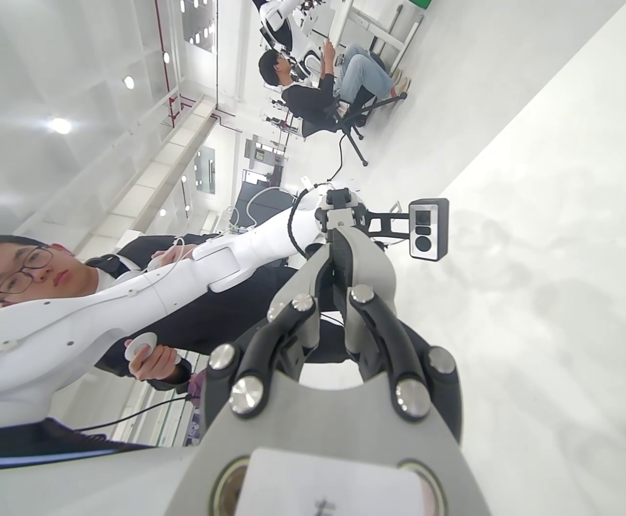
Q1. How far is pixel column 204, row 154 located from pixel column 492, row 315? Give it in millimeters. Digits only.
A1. 6719

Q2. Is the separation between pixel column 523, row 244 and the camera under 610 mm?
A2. yes

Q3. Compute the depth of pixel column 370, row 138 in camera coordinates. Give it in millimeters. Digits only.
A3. 2314

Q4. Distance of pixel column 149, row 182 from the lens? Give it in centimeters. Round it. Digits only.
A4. 453

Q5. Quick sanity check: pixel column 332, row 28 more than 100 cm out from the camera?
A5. yes

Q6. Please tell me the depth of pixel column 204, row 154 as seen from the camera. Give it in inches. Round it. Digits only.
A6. 219

